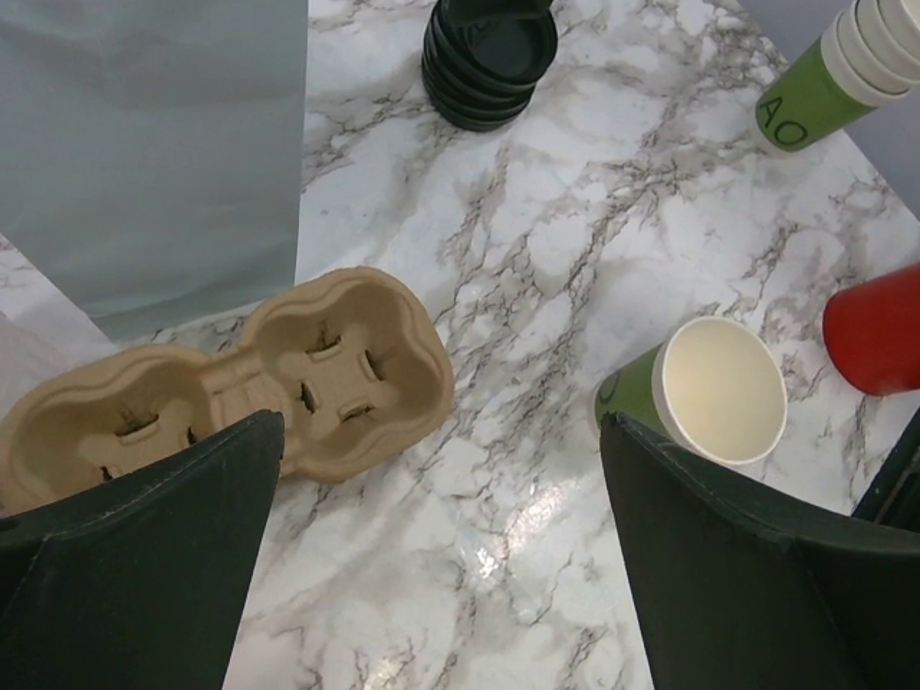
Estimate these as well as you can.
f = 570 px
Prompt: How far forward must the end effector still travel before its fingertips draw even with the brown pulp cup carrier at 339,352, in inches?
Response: 5.5 in

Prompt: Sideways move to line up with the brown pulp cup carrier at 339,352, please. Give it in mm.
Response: Left: 69 mm

